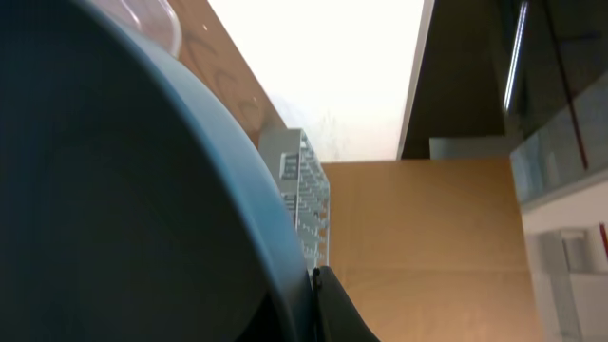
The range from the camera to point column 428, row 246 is 1.106 m.
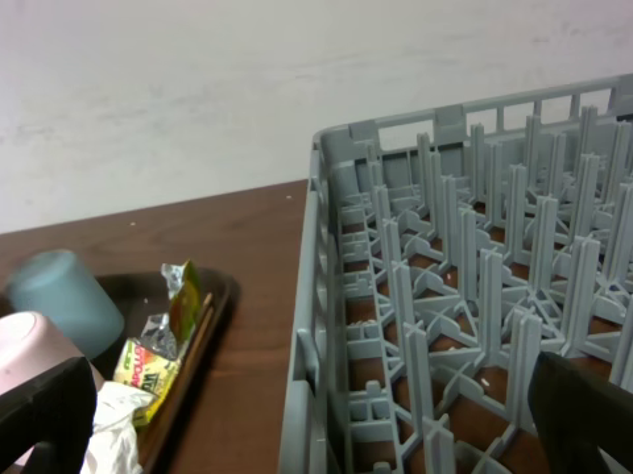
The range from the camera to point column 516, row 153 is 0.442 m.
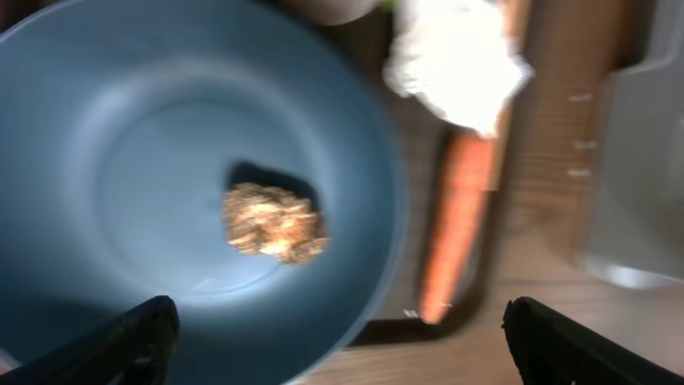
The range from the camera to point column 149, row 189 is 0.193 m.
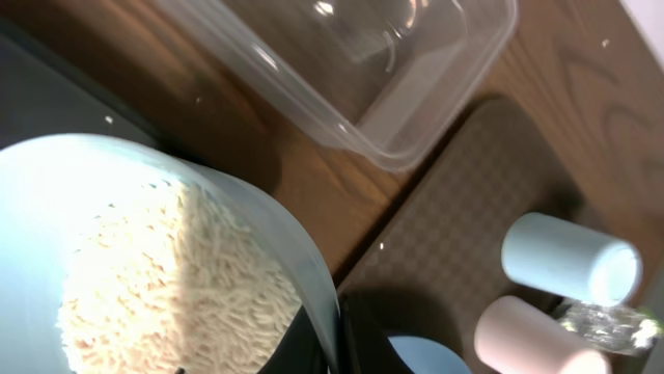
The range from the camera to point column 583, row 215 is 0.374 m.
